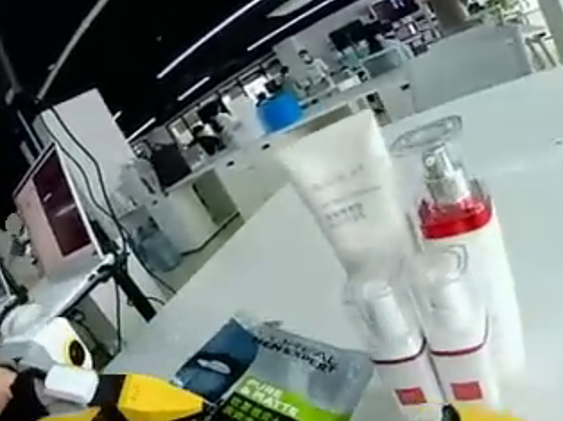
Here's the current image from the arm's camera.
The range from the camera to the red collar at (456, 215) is 7 in.
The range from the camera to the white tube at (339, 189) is 8 in.
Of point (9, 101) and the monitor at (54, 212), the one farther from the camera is the monitor at (54, 212).
